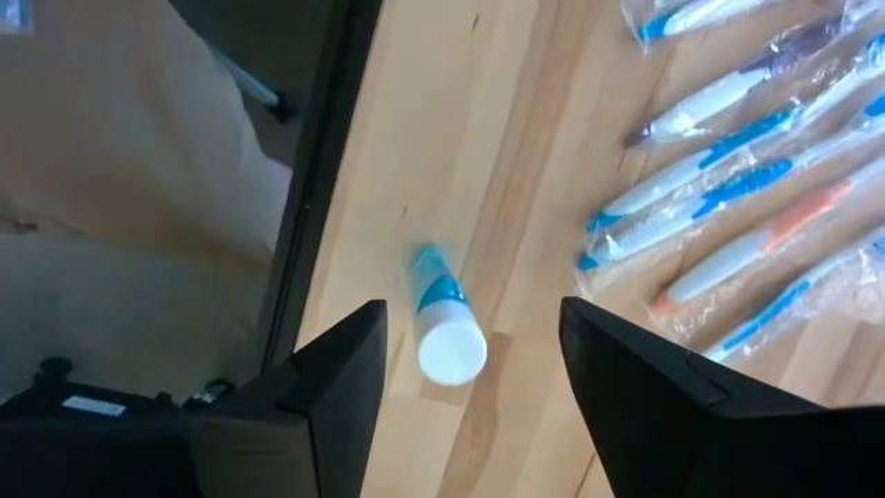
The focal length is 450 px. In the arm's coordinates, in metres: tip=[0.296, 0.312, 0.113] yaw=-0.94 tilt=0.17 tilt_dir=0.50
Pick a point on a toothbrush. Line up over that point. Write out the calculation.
Toothbrush: at (794, 292)
Where the gripper would land: (456, 236)
Offset right in the image: about 0.188 m
Offset up in the image: about -0.033 m
Image right, in the arm's axes = (cos(yaw), sin(yaw)) = (cos(-0.94), sin(-0.94)) = (0.590, -0.808)
Image up, in the arm's axes = (-sin(yaw), cos(yaw)) = (0.808, 0.590)
Move = offset right * image right + offset up * image up = 0.188 * (0.590, -0.808) + (-0.033) * (0.808, 0.590) = (0.084, -0.171) m
Target = tip + move = (0.296, 0.312) + (0.084, -0.171) = (0.380, 0.141) m
Distance to move = sqrt(0.084^2 + (-0.171)^2) = 0.191 m
Already lined up (within 0.02 m)? 0.191 >= 0.02, so no
